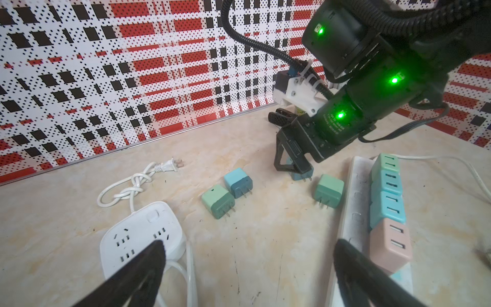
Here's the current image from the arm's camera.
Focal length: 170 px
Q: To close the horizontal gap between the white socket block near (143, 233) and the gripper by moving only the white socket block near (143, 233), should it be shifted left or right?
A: right
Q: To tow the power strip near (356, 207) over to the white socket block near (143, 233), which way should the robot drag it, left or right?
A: left
